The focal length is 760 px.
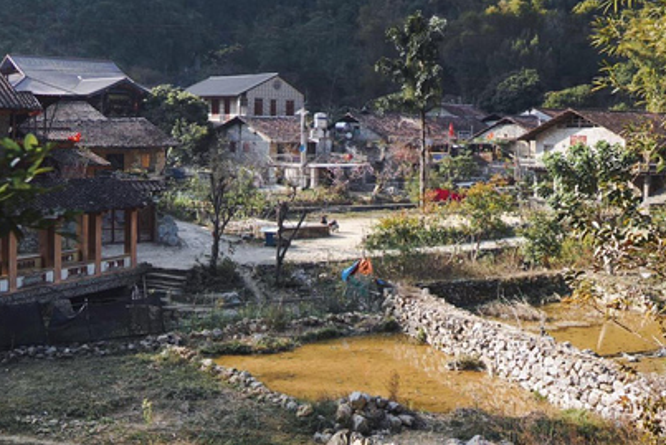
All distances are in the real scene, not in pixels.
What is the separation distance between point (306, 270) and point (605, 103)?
45878 millimetres

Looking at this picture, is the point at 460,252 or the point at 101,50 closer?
the point at 460,252

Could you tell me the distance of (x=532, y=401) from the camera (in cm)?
1269

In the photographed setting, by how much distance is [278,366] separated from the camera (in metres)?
14.2

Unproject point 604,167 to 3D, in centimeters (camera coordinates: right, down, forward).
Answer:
(157, -33, 451)

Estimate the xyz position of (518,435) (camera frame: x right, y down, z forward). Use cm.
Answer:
(238, 274, 1022)

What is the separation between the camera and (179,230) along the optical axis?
2664 cm

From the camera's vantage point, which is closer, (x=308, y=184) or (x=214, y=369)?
(x=214, y=369)

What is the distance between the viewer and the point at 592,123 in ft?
97.6

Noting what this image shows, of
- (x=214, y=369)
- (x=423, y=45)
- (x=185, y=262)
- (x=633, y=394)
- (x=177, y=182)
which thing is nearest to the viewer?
(x=633, y=394)

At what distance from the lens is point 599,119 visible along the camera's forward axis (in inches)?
1165

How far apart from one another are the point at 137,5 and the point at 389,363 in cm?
5792

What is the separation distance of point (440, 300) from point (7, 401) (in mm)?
10096

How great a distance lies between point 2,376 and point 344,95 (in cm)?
5356

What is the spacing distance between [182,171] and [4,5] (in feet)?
117

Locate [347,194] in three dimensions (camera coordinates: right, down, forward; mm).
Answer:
(632, -1307, 34339)

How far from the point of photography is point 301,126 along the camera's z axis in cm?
3761

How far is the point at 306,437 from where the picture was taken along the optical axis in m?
10.2

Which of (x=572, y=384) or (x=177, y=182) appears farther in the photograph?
(x=177, y=182)

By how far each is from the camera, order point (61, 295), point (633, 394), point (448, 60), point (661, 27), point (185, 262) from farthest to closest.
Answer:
1. point (448, 60)
2. point (185, 262)
3. point (61, 295)
4. point (633, 394)
5. point (661, 27)

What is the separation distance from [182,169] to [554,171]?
1849 cm

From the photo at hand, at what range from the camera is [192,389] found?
1172 cm

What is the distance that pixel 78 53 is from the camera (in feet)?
196
